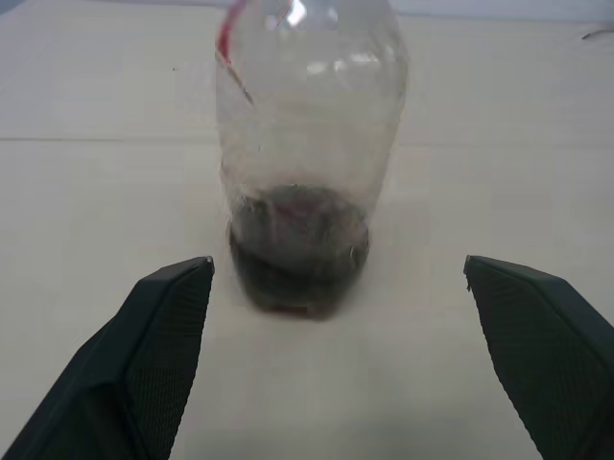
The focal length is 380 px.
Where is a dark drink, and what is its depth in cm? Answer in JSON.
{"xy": [310, 268], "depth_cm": 16.3}
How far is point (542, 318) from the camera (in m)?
0.071
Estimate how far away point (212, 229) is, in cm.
20.3
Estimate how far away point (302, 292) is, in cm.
16.5
